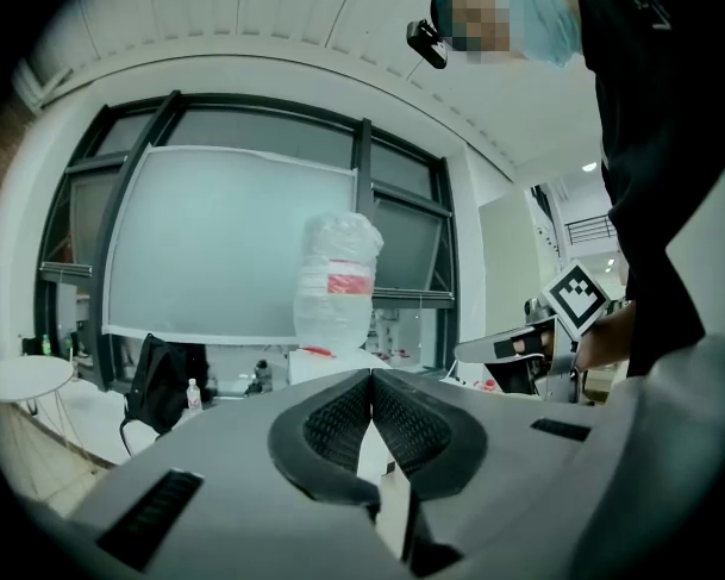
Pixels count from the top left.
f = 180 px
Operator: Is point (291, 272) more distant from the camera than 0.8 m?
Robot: Yes
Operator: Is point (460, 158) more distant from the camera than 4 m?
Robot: No
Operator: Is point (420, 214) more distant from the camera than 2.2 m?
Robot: No
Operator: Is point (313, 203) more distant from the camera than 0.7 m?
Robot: Yes
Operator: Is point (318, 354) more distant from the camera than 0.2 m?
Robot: Yes
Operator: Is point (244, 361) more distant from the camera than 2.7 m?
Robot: No
